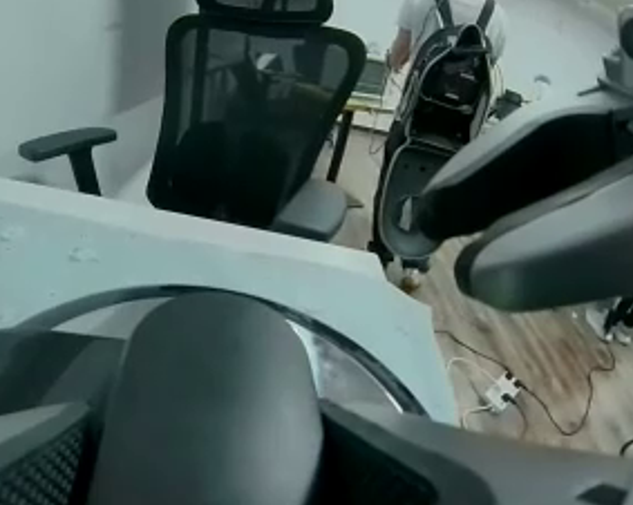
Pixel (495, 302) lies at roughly 10.2 cm from the camera.
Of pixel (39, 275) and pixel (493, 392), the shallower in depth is pixel (39, 275).
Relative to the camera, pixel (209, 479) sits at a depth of 7.0 cm.
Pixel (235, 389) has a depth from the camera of 9.1 cm.
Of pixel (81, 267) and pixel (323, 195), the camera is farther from pixel (323, 195).
